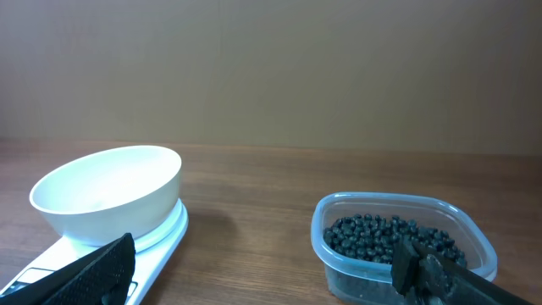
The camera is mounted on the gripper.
**Question:** Suppose the planner mirrors the frame horizontally. Which side, right or left, holds the bowl seen at (106, 196)? Return JSON.
**Answer:** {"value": "right"}

**Question:** Which way should the camera pan to bring the scale seen at (157, 244) to the middle of the frame: left or right? Return JSON.
**Answer:** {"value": "left"}

